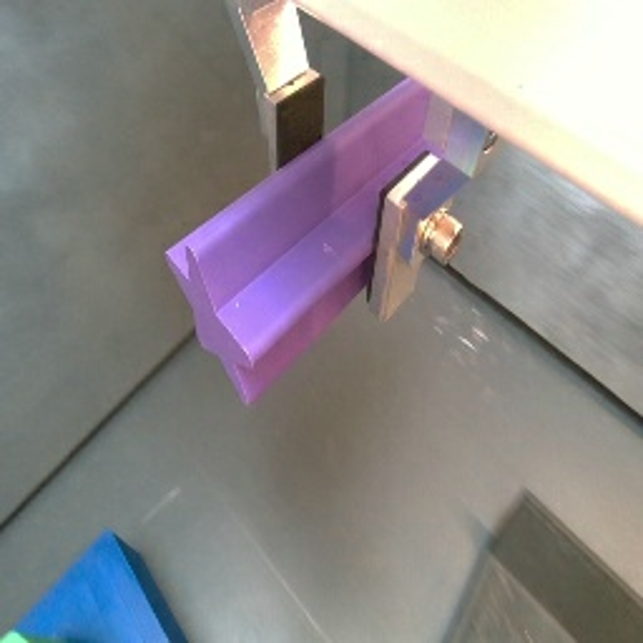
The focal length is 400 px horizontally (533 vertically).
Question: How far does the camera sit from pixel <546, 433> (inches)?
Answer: The distance between the camera and pixel <546, 433> comes out to 12.0 in.

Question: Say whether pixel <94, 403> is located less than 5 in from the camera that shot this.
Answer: no

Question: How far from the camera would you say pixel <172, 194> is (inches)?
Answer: The camera sees pixel <172, 194> at a depth of 12.3 in.

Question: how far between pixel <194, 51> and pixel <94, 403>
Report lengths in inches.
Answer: As the crow flies, pixel <194, 51> to pixel <94, 403> is 8.7 in.

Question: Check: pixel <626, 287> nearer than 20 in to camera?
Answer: yes

